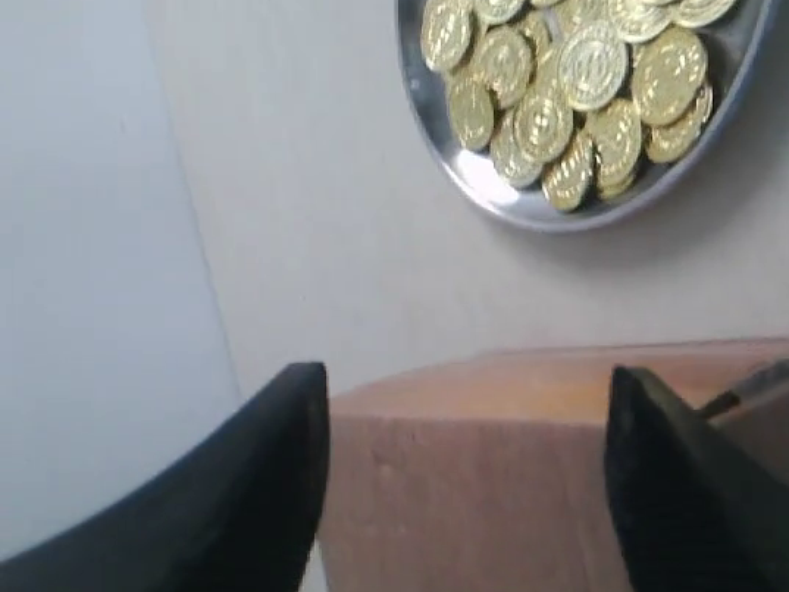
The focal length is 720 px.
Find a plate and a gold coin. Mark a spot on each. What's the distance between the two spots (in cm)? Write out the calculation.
Plate: at (732, 40), depth ~ 24.3 cm
Gold coin: at (670, 69), depth ~ 25.7 cm
Offset across the image ~ 1.8 cm
Depth offset = 25.7 - 24.3 = 1.4 cm
Distance = sqrt(offset across the image**2 + depth offset**2) = sqrt(1.8**2 + 1.4**2) = 2.3 cm
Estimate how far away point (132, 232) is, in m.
0.617
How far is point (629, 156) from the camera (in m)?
0.274
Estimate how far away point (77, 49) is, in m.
0.639
